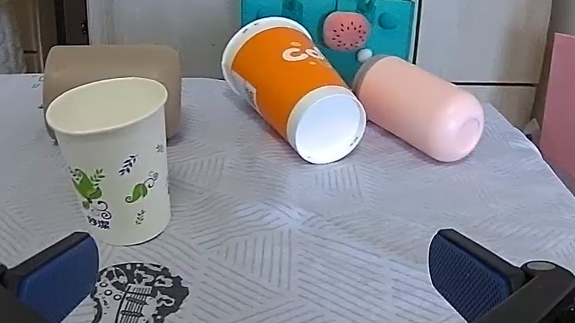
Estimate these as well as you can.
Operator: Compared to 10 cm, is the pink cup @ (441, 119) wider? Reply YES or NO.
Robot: NO
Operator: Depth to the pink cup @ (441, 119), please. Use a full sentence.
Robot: The pink cup @ (441, 119) sits 37.3 cm from the camera.
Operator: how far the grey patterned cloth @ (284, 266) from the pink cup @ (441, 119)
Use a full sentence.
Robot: The distance from the grey patterned cloth @ (284, 266) to the pink cup @ (441, 119) is 17.8 cm.
